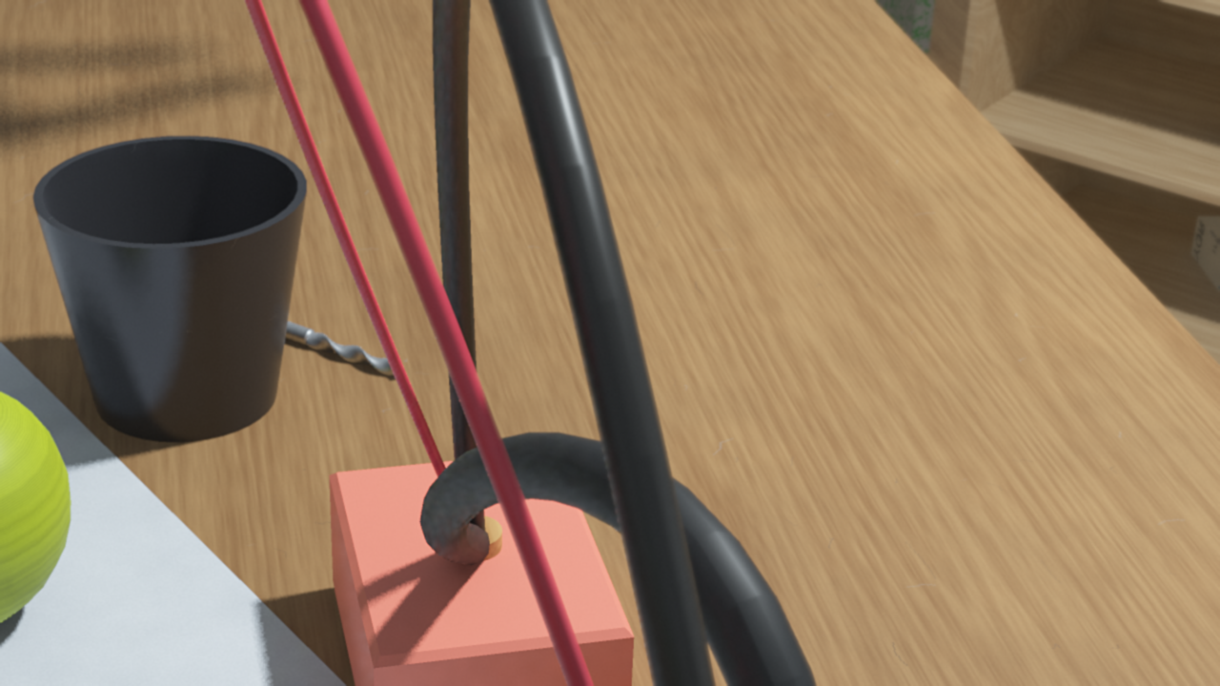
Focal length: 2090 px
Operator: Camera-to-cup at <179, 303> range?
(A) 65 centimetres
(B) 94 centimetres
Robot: A
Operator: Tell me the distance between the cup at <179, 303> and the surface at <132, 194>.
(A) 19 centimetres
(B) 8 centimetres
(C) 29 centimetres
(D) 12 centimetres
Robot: B
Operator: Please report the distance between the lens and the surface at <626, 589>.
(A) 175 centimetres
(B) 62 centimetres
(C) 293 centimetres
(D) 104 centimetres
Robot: B
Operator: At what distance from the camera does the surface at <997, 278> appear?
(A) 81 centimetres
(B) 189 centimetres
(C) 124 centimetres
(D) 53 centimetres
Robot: A
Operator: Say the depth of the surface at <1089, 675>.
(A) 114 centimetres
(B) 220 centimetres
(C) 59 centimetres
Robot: C
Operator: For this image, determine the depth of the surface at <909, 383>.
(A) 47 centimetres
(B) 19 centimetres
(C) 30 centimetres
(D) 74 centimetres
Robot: D
